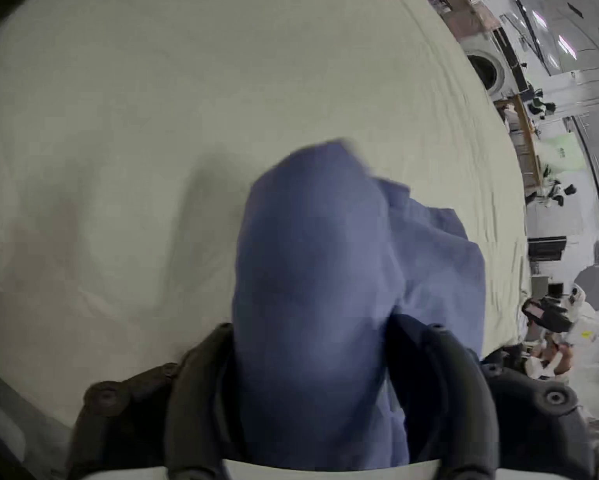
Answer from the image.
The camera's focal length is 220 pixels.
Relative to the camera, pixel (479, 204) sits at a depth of 346 millimeters.
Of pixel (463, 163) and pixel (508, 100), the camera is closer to pixel (463, 163).
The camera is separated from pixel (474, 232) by 325 millimeters.
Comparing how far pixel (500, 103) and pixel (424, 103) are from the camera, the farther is pixel (500, 103).
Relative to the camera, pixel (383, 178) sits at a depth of 188 millimeters.
